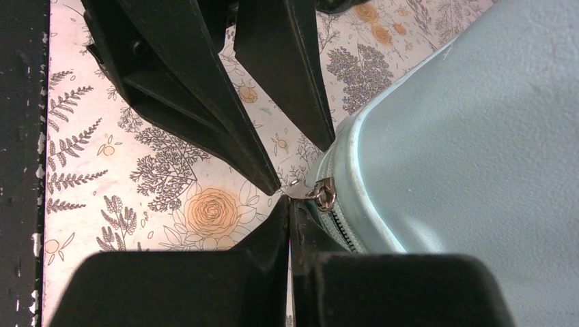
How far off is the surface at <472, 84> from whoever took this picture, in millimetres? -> 70 millimetres.
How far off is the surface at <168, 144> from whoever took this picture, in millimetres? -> 238 millimetres.
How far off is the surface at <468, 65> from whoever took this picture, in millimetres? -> 71 millimetres.
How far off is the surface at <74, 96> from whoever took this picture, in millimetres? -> 226 millimetres.
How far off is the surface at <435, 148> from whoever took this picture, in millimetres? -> 82 millimetres.
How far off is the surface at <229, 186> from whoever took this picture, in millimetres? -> 243 millimetres.
